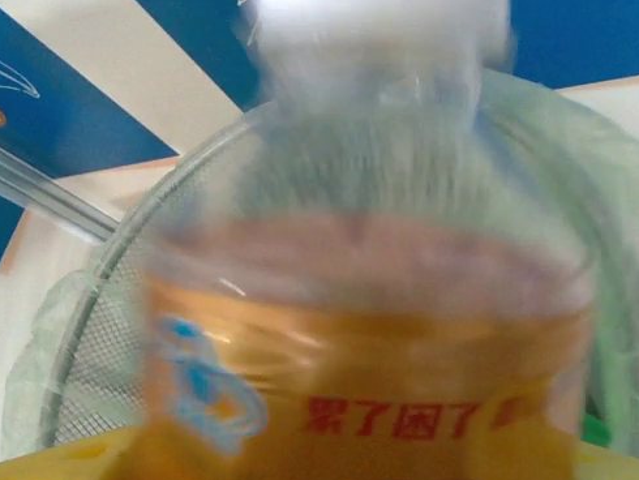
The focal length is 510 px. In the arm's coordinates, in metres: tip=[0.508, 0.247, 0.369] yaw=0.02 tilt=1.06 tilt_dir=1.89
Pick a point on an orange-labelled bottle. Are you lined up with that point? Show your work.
Orange-labelled bottle: at (369, 388)
Where the gripper would land, going straight down: (334, 452)
Gap right in the picture ≈ 0.019 m
Gap up in the picture ≈ 0.002 m
Picture right, in the arm's axes = (cos(yaw), sin(yaw)) = (cos(0.02), sin(0.02)) = (1.000, 0.020)
Picture up, in the arm's axes = (-sin(yaw), cos(yaw)) = (-0.020, 1.000)
Move = gap right × picture right + gap up × picture up = 0.019 × (1.000, 0.020) + 0.002 × (-0.020, 1.000) = (0.019, 0.002) m
Goal = tip + move = (0.508, 0.247) + (0.019, 0.002) = (0.527, 0.249) m
Length of the move = √(0.019² + 0.002²) = 0.019 m
Lined up (within 0.02 m)? 0.019 < 0.02, so yes
